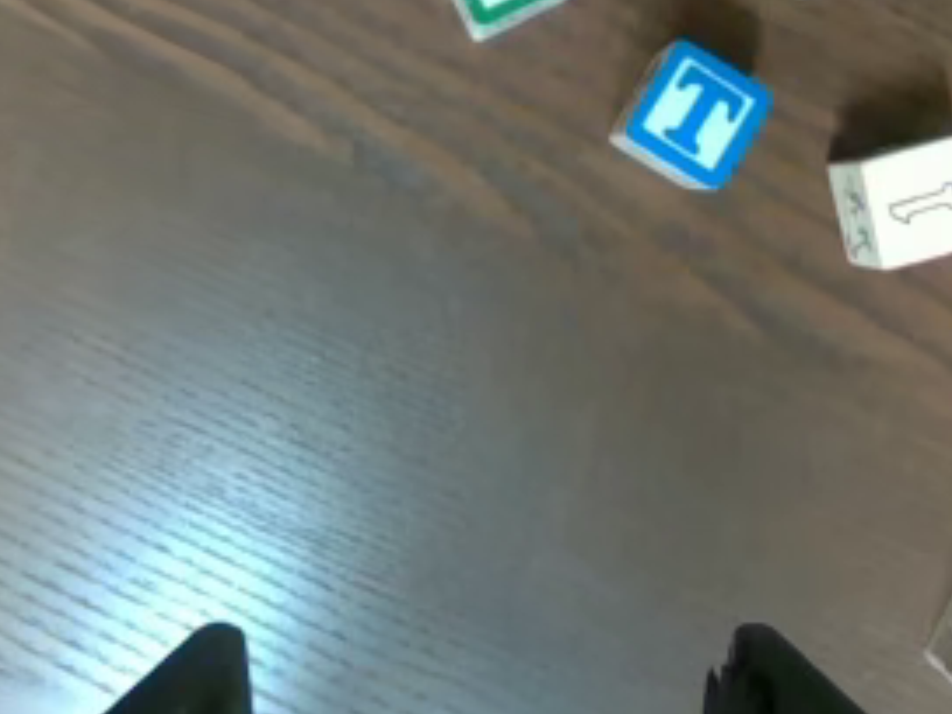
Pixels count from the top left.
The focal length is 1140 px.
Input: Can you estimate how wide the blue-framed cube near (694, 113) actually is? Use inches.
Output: ~1.3 in.
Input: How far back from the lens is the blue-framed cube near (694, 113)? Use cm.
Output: ~30.0 cm.
